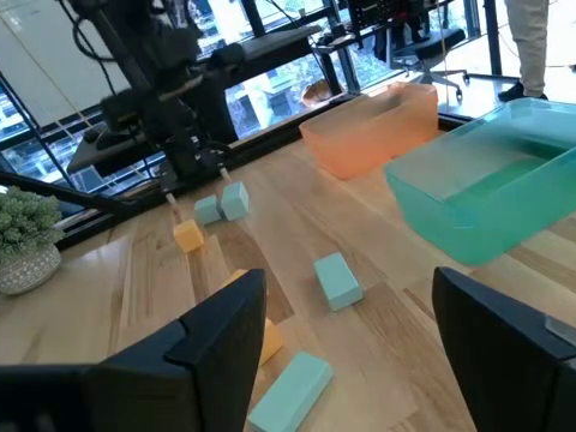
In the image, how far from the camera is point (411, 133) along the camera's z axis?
0.542 meters

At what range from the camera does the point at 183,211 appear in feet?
2.197

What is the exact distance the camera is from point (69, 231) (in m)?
0.740

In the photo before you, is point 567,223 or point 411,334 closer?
point 411,334

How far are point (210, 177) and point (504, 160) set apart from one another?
0.511 m

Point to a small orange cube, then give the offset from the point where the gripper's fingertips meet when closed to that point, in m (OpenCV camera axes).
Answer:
(186, 235), offset (-0.152, 0.008, 0.421)

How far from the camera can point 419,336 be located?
0.940 ft

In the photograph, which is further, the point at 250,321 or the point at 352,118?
the point at 352,118

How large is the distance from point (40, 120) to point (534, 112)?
11.203 feet

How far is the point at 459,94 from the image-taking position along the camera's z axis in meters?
3.145

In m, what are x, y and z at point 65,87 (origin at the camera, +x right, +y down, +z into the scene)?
(-1.623, -0.946, 2.967)

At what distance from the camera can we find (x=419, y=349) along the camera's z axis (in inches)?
10.89

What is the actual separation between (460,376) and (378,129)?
1.531 feet

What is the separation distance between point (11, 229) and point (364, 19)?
8.614ft

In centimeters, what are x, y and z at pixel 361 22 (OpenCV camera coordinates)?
(51.2, -133.1, 263.9)

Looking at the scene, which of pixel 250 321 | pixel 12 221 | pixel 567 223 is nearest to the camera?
pixel 250 321

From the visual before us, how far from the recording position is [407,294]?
32.6 centimetres

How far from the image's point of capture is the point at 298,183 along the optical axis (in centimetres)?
60.3
